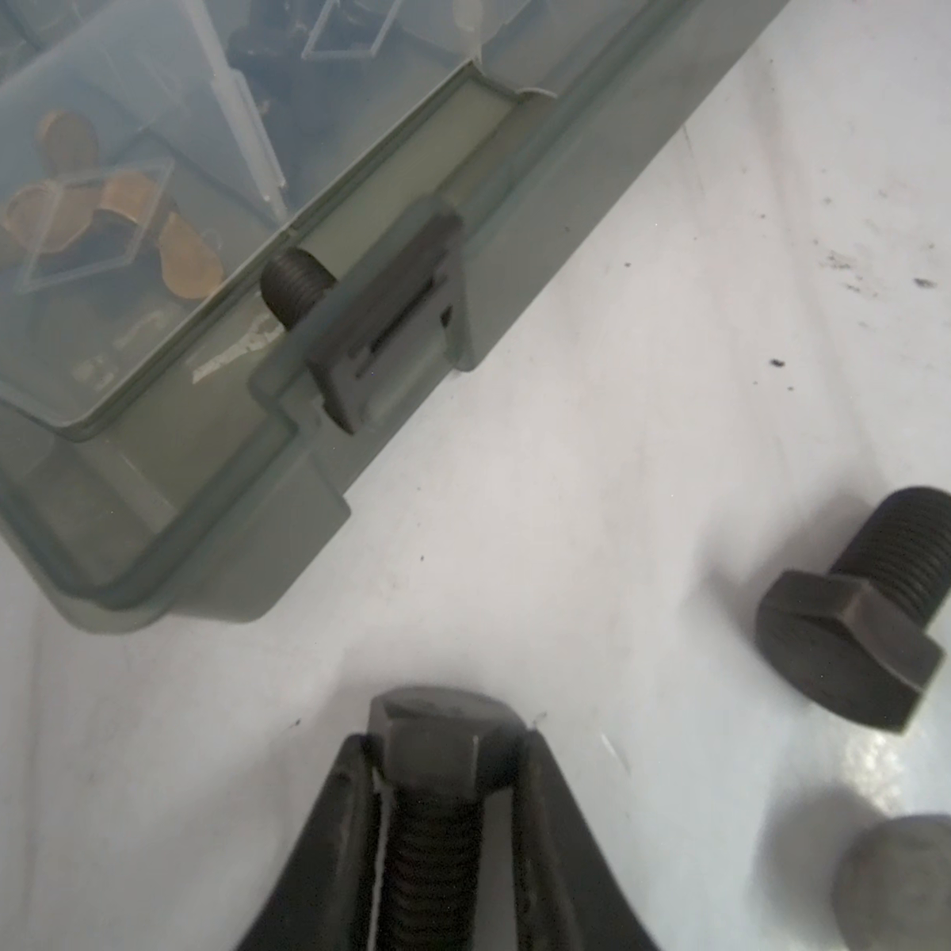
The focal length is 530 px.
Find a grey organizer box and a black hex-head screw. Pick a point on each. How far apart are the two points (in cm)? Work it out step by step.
Grey organizer box: at (118, 401), depth ≈ 12.3 cm
Black hex-head screw: at (842, 639), depth ≈ 8.1 cm
Offset in the image plane ≈ 14.2 cm
Depth offset = 12.3 − 8.1 = 4.2 cm
Distance = √(offset in the image plane² + depth offset²) = √(14.2² + 4.2²) = 14.8 cm
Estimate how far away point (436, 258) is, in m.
0.074
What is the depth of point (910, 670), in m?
0.079
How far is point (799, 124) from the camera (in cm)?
14.4
